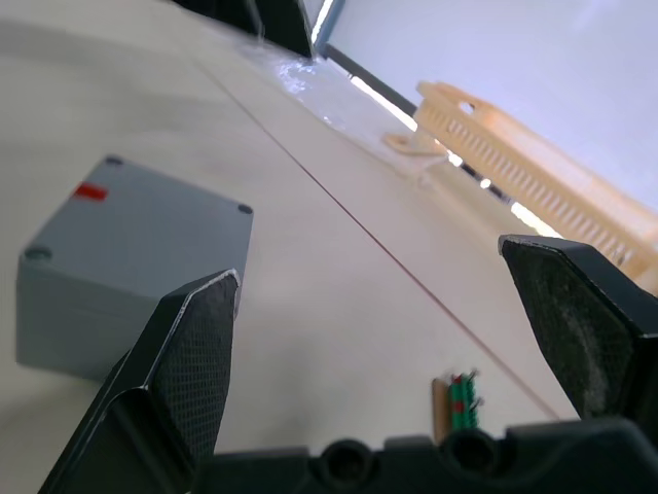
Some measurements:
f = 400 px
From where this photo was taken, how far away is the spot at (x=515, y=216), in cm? 47.0
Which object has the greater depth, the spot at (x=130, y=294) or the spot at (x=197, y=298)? spot at (x=130, y=294)
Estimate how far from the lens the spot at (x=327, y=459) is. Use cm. 5.9
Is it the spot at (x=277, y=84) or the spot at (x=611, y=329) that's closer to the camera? spot at (x=611, y=329)
